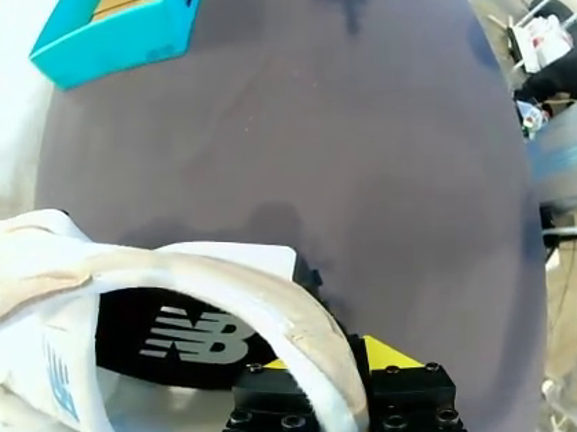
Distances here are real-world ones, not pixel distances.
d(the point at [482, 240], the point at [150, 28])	64.9 cm
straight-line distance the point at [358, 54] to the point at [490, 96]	28.6 cm
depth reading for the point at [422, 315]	39.3 cm
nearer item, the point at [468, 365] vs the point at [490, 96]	the point at [468, 365]
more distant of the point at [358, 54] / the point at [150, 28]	the point at [358, 54]
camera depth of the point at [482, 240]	41.0 cm
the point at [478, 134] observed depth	43.5 cm
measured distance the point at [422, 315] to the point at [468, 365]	14.6 cm
